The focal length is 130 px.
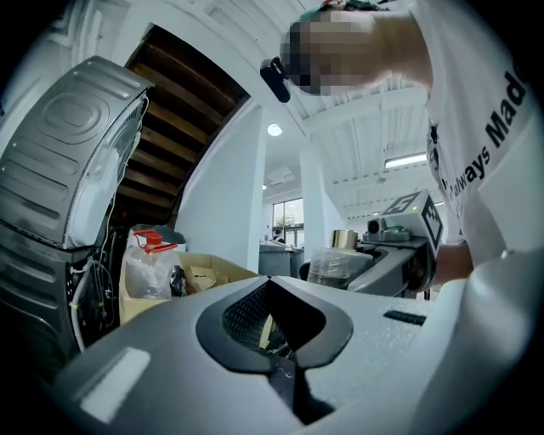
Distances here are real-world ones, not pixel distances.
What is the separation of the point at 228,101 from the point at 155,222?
201.1cm

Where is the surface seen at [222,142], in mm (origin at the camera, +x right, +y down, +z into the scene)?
(-658, -976, 1490)

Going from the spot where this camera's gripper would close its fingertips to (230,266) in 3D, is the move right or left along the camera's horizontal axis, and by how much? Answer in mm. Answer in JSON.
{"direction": "left", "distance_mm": 259}

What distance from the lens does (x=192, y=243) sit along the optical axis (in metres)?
1.22

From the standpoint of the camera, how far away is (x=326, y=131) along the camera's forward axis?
1616 mm

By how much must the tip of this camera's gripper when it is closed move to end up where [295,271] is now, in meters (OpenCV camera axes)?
(0.262, 0.596, 1.317)

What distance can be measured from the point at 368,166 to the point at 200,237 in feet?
10.25

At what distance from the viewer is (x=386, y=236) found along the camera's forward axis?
5.17 inches

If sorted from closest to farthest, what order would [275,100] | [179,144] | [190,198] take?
[275,100] → [179,144] → [190,198]

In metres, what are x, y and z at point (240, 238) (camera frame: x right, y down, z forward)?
(-0.193, 0.136, 0.772)

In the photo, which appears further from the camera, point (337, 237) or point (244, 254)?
point (244, 254)

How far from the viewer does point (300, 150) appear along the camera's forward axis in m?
1.71

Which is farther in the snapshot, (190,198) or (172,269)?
(190,198)

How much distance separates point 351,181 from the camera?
108.09 inches

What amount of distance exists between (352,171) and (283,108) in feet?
6.84

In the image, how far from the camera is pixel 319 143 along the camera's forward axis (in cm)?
185.4

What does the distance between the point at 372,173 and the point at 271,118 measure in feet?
8.36

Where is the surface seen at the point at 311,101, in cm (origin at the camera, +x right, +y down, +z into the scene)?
(47.4, -139.4, 121.2)

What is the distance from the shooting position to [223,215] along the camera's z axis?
965mm

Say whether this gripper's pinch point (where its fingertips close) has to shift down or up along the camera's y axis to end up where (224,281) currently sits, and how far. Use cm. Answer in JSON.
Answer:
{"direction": "down", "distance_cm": 34.9}

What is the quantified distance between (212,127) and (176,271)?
1505 mm

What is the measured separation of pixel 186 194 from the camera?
187.4 cm

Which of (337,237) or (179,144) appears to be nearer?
(337,237)

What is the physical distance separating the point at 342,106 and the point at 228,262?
6.555 ft

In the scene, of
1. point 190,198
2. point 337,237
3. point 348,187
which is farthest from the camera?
point 348,187

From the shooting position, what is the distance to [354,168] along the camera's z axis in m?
2.34

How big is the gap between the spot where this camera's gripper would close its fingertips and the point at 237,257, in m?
0.70
